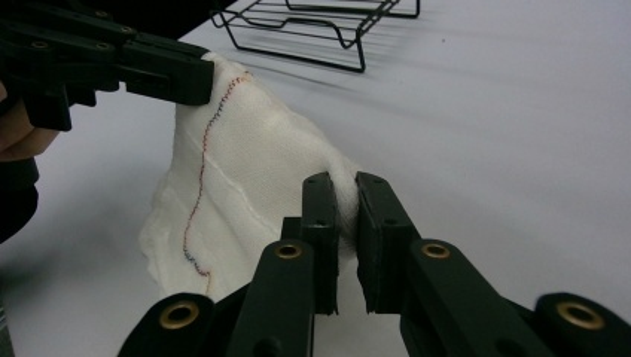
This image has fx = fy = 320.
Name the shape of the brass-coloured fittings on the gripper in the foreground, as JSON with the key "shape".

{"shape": "round"}

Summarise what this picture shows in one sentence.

Two black grippers hold a white cloth between them above a pale surface, with a black wire rack behind.

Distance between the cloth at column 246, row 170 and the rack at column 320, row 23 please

About 12.3 inches

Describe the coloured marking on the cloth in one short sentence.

A thin line of red and blue stitching runs along the white cloth.

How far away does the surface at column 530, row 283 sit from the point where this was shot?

About 6.0 inches

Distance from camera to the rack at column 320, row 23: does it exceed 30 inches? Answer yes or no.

No

